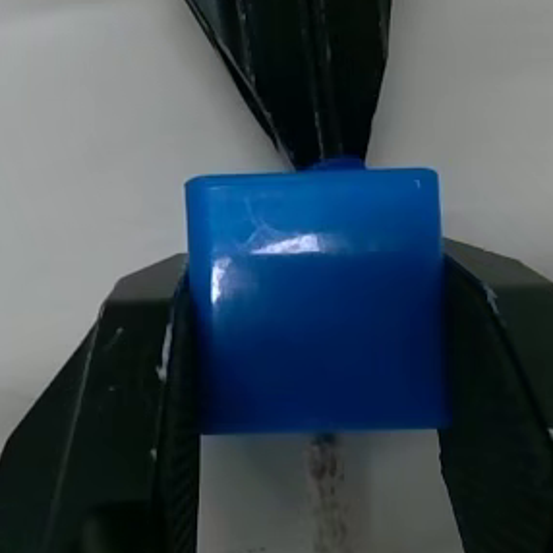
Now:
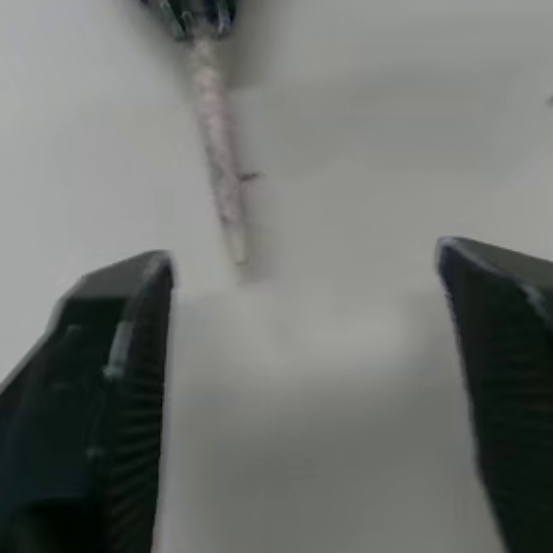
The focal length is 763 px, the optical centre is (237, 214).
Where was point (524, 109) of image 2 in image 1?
out of view
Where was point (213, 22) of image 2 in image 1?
moved
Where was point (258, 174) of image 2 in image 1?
hidden
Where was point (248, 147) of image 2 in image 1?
hidden
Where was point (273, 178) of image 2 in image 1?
hidden
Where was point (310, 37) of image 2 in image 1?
out of view
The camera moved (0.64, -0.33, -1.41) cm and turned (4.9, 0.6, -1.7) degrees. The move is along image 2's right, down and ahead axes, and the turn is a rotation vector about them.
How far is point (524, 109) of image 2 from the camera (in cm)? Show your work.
Same point in image 1: out of view, so can't triangulate
Depth by eye ≈ 13.9 cm
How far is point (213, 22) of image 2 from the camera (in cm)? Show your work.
Same point in image 1: it moved, so can't triangulate
Depth by eye ≈ 12.1 cm
